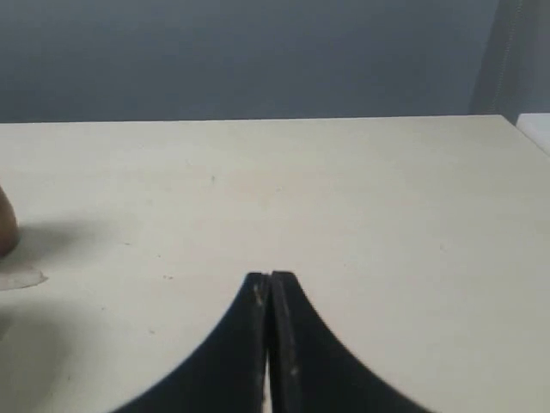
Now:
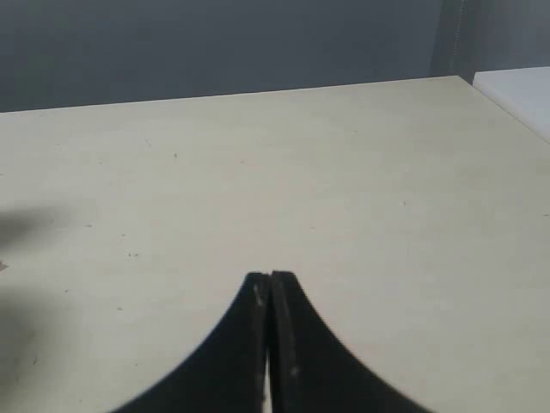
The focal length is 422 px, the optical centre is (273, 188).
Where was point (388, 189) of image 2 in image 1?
[426, 230]
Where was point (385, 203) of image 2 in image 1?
[422, 244]
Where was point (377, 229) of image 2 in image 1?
[413, 271]
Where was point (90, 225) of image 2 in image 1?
[128, 243]
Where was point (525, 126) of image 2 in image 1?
out of view
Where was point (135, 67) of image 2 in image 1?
[178, 88]
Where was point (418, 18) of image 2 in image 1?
[461, 54]
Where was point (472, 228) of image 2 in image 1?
[512, 278]
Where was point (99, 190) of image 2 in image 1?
[138, 208]
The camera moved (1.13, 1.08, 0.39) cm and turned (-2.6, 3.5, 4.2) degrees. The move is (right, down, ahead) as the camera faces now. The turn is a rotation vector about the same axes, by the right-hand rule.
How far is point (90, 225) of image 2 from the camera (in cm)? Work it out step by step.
Match in image 1: (128, 243)
Lens distortion: small
Corrected for the turn = (128, 243) rotated by (2.6, -3.5, -4.2) degrees = (103, 236)
Shift in x = 103 - 90 = 13 px
Pixels from centre = 103 - 273 = -170 px
Depth = (focal length * move right - pixels from centre * move ahead) / shift = (422 * 1.13 - (-170) * 0.39) / 13 = (476.86 - (-66.3)) / 13 = 543.16 / 13 = 41.8 cm
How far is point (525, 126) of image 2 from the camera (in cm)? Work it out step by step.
Match in image 1: out of view, so can't triangulate
Depth: about 54.1 cm
